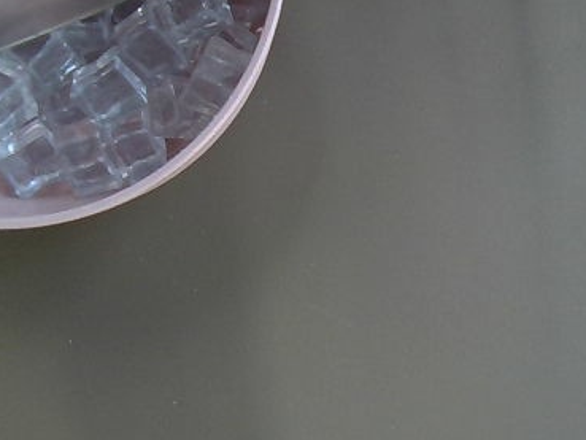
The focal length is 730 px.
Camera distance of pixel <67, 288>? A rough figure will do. 36cm.
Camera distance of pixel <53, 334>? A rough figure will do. 36cm.
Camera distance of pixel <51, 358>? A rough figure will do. 36cm.
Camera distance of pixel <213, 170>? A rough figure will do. 36cm.
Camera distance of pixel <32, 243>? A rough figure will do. 37cm.
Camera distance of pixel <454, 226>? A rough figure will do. 35cm.
